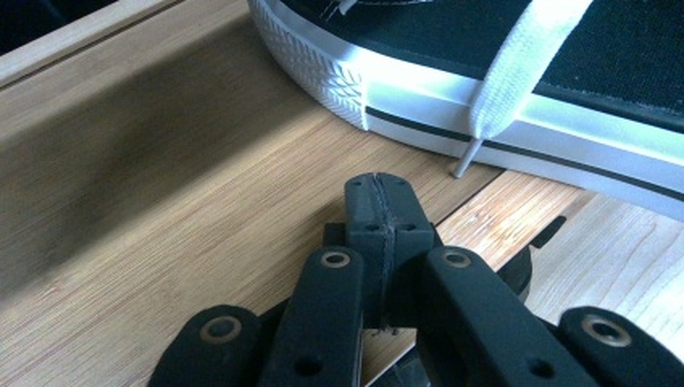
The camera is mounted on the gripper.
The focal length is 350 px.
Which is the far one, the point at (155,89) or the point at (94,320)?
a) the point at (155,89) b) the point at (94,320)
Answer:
a
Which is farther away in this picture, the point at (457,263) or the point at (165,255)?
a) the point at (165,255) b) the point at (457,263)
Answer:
a
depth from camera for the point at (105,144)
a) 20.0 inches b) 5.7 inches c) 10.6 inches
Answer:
b
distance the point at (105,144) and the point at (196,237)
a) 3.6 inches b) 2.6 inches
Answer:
b
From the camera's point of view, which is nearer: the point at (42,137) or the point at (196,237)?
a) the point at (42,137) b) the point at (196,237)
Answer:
b
